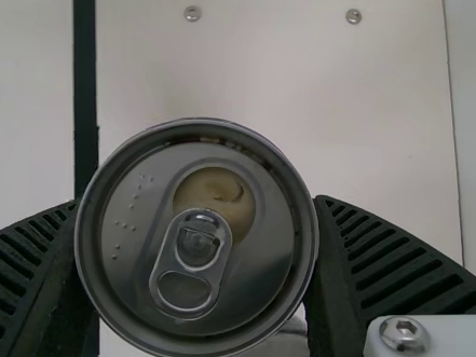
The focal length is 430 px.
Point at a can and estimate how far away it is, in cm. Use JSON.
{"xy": [196, 236], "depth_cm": 9.1}
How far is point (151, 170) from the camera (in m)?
0.097
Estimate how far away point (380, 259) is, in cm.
8.9
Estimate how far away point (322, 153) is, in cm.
35.3
